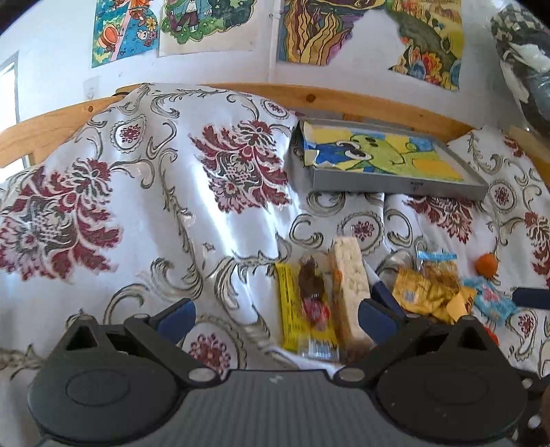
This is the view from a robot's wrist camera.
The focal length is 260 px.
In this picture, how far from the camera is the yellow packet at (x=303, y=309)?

Around 8.8 in.

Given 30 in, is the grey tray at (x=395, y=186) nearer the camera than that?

Yes.

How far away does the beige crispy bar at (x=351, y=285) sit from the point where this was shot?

Around 9.2 in.

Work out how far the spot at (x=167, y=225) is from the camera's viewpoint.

Around 10.2 in.

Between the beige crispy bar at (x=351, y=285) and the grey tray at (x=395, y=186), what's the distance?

Around 8.1 in.

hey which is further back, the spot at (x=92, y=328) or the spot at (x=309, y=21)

The spot at (x=309, y=21).

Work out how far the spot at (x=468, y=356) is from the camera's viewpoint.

Around 2.1 in.

